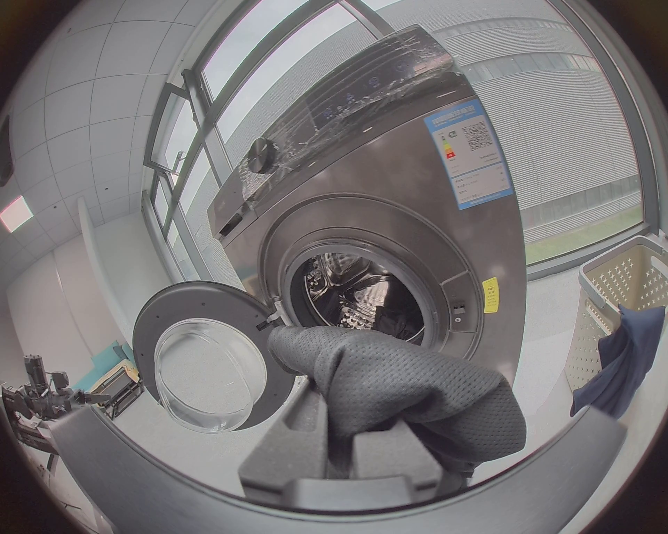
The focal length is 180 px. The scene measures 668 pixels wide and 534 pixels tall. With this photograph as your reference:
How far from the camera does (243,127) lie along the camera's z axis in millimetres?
1103

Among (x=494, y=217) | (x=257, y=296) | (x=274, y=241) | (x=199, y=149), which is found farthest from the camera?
(x=199, y=149)

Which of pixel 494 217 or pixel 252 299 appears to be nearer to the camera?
pixel 494 217

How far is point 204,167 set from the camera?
146.7 centimetres

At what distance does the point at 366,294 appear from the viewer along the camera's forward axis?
647 millimetres

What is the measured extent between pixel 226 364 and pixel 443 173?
531mm

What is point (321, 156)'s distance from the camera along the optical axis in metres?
0.217

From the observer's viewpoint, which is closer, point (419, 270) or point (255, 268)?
point (419, 270)

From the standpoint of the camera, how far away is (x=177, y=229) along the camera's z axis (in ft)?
7.014

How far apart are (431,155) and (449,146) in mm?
22

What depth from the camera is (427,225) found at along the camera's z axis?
0.660 ft

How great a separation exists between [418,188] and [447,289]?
0.140 metres

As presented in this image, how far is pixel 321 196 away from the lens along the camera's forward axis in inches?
9.80

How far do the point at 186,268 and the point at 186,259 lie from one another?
12.43 inches

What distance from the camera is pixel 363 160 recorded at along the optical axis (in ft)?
0.653

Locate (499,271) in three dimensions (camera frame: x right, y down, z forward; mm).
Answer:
(203, 6, 174)

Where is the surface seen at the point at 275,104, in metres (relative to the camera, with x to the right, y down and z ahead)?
(-0.391, -1.085, 0.920)
